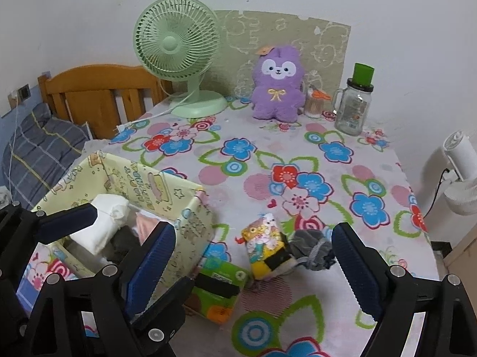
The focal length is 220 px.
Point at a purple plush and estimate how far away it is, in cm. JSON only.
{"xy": [277, 96], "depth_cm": 53.9}
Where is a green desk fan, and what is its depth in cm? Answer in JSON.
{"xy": [175, 36], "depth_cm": 39.9}
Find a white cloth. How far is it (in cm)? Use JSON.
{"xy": [93, 237], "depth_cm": 21.1}
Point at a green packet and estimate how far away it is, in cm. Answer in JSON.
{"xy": [219, 281], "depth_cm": 21.9}
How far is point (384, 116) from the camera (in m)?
0.624
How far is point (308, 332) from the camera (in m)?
0.190
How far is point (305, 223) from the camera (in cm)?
31.3
